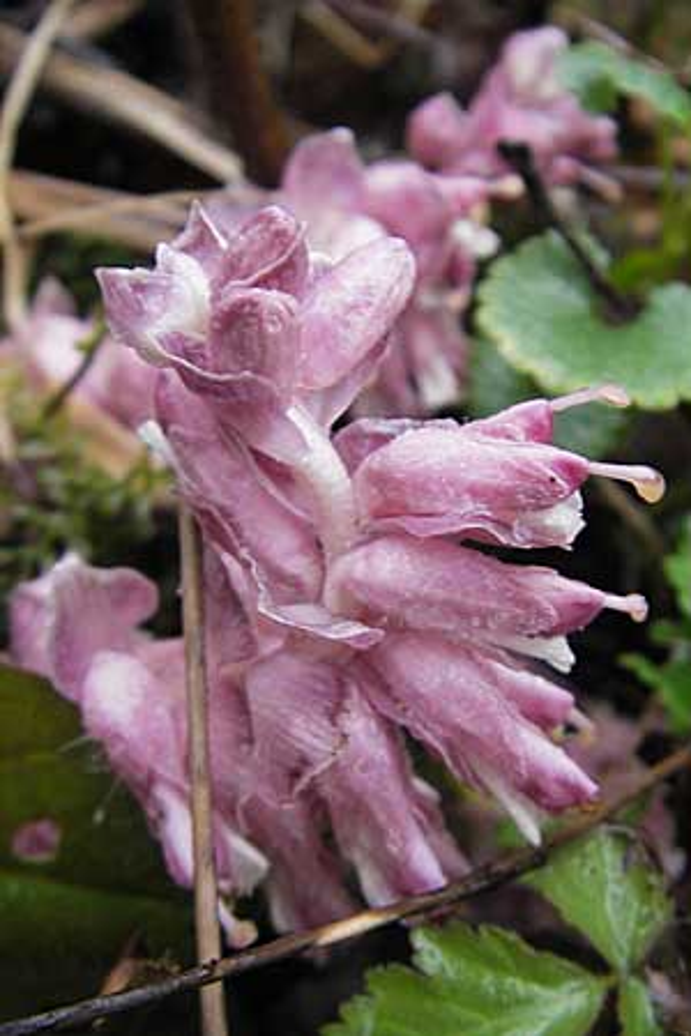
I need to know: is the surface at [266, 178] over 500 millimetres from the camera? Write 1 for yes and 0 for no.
0
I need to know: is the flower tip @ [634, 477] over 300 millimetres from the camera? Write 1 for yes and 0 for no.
0
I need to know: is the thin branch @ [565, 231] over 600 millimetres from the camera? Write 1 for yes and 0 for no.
0
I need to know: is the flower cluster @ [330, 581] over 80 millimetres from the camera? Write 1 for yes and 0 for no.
1
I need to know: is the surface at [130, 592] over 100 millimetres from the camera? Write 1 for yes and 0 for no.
1
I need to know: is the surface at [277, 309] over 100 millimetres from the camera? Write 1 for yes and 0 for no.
1
